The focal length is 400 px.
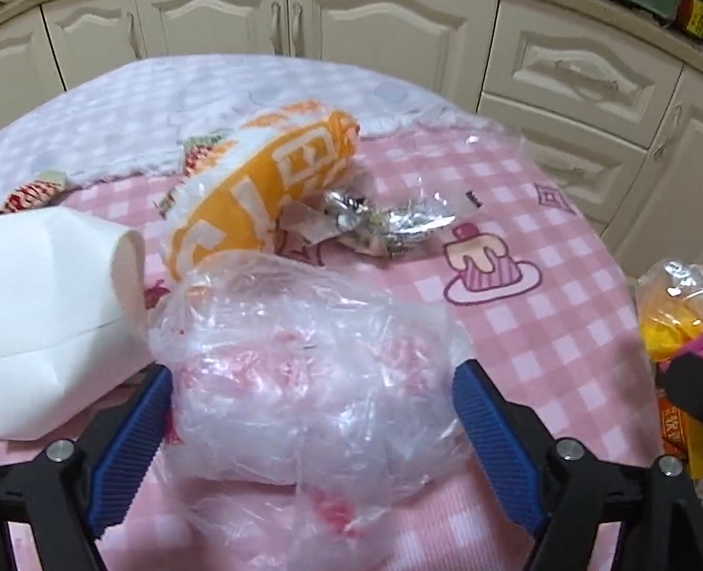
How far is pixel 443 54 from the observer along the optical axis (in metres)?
0.651

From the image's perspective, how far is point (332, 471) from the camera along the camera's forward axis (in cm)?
9.8

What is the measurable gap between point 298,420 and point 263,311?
3.4 cm

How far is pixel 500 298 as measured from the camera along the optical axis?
0.562 feet

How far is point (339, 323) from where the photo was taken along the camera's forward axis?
0.116 m

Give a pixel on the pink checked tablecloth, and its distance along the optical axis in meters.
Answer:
(534,346), 0.157 meters

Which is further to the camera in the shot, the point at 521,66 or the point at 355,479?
the point at 521,66

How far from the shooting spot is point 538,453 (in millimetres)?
74

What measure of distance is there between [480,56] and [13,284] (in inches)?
30.57

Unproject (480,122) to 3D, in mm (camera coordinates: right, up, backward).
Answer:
(97, 117, -264)

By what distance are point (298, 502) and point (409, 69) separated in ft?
2.555

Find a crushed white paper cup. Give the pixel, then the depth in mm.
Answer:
(51, 320), 106 mm

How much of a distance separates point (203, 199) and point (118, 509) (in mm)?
98

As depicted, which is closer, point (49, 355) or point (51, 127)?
point (49, 355)

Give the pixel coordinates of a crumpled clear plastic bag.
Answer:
(309, 366)

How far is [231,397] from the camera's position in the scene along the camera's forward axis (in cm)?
9.9

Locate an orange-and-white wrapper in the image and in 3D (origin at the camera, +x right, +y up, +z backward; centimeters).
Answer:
(271, 186), at (-2.9, 3.7, -14.2)

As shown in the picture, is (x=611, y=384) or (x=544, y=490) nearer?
(x=544, y=490)

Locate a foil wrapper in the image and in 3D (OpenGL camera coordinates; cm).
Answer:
(393,220), at (1.9, 3.0, -18.1)

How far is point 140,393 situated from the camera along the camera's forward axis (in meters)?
0.090

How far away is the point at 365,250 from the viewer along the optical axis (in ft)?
0.574

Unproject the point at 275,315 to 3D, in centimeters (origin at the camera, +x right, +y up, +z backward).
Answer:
(-2.2, -0.9, -11.4)
